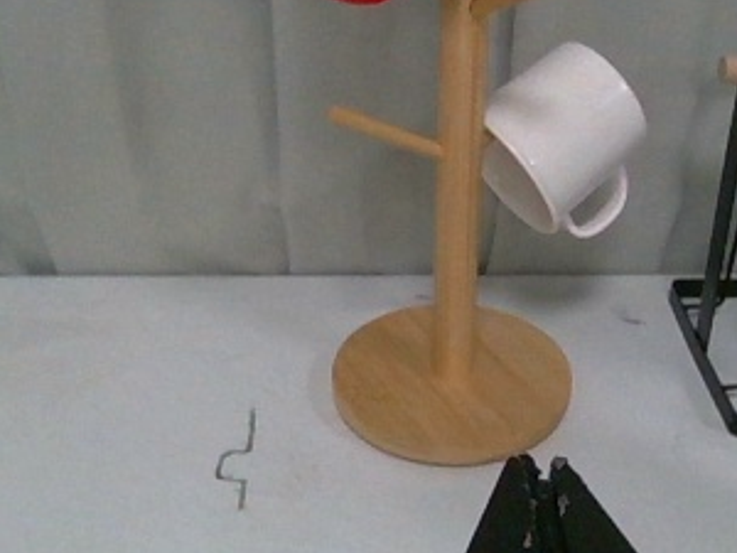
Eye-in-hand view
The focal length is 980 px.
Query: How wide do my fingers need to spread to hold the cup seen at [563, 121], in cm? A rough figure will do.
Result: 8 cm.
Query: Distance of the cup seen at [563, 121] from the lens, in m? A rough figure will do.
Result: 0.45 m.
